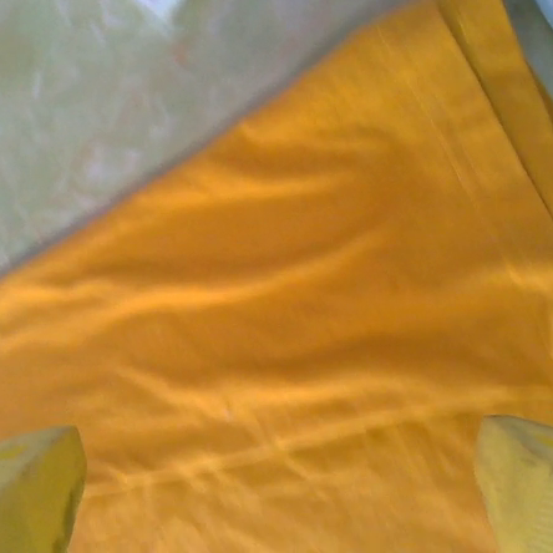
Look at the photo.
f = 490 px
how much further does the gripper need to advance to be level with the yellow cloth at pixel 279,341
Close to 119 mm.
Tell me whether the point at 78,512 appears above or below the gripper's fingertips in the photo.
In the photo, the point at 78,512 is below the gripper's fingertips.
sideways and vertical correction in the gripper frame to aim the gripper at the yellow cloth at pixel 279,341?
Move the gripper 3 mm to the right and 59 mm down.
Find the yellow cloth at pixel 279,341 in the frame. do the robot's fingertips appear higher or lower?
In the frame, the robot's fingertips appear lower than the yellow cloth at pixel 279,341.
